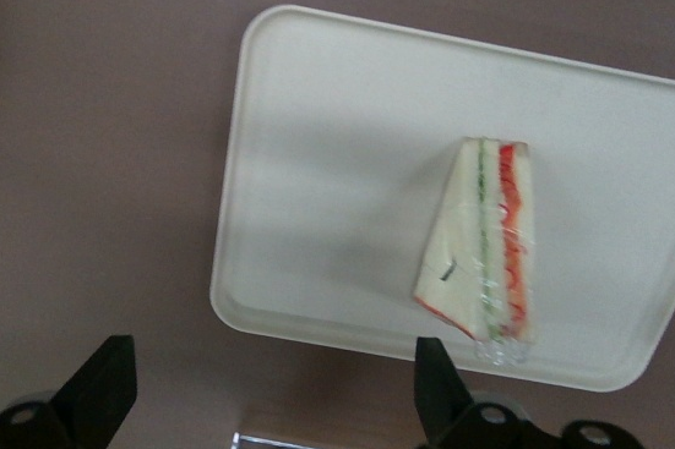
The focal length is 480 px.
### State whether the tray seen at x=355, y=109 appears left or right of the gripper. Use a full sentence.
With respect to the fingers, the tray seen at x=355, y=109 is located on the right.

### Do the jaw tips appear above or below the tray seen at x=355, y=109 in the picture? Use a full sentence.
The jaw tips appear below the tray seen at x=355, y=109 in the picture.

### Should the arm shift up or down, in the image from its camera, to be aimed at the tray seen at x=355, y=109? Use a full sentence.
In the camera picture, the jaws need to travel toward the tray seen at x=355, y=109 by going up.

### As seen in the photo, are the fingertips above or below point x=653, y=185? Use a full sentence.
The fingertips appear below point x=653, y=185 in the photo.

